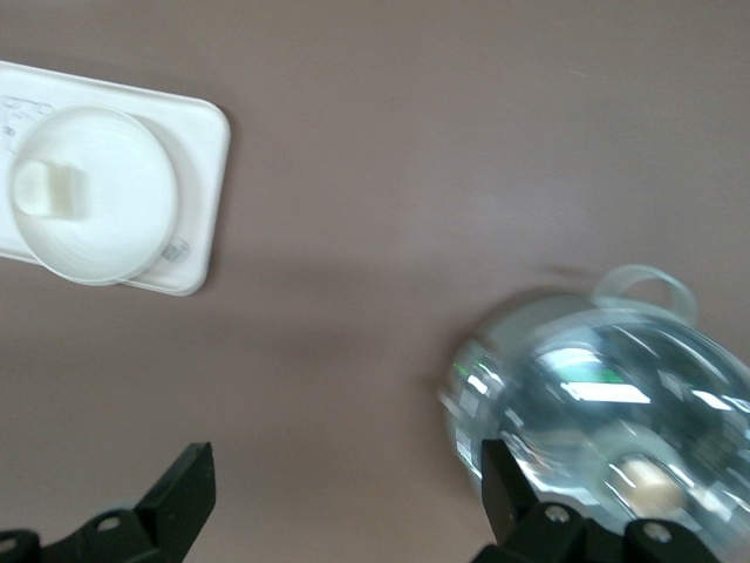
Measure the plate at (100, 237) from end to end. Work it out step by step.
Actual size: about 20.3 cm
Edges: (93, 107), (93, 284)
Size in the image = 284 - 107 = 177 px
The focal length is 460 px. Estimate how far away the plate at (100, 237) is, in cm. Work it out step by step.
Depth = focal length * actual size / size in the image = 460 * 20.3 / 177 = 52.8 cm
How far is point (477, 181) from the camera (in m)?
0.49
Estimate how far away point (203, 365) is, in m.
0.54
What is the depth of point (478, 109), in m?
0.48
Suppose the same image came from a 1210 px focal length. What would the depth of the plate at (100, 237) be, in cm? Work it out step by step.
Depth = focal length * actual size / size in the image = 1210 * 20.3 / 177 = 138.8 cm
